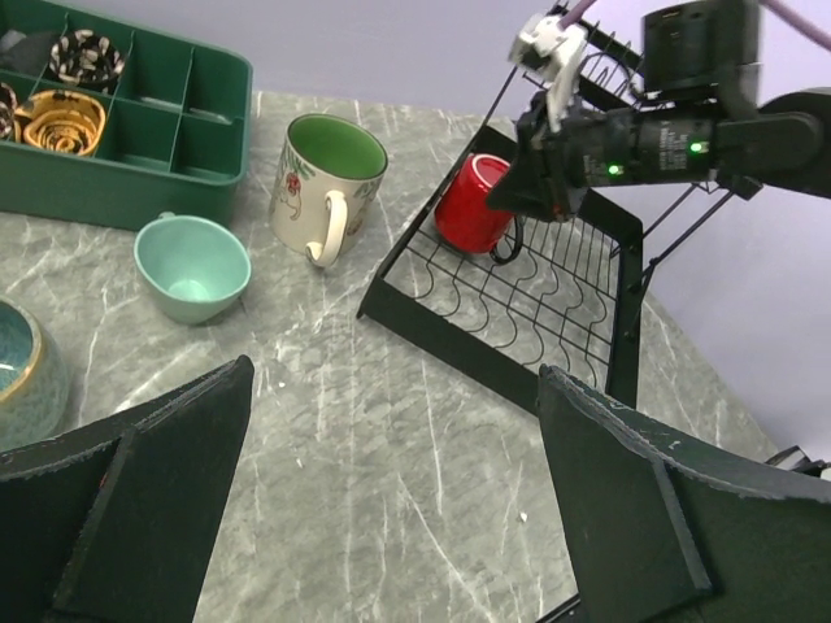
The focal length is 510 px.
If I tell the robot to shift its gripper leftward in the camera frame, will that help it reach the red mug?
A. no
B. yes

A

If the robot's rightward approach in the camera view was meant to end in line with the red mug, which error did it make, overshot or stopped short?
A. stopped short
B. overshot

A

